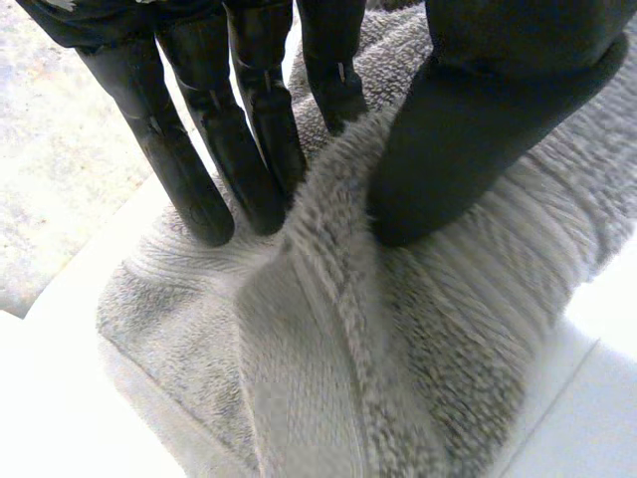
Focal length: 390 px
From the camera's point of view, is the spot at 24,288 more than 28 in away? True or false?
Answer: False.
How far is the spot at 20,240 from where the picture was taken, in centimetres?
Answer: 49.1
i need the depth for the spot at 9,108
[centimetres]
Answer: 44.7
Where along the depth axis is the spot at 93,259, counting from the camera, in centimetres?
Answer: 47.8
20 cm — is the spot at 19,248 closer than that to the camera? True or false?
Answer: False.
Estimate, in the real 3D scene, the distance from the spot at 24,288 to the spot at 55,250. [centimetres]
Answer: 6.2
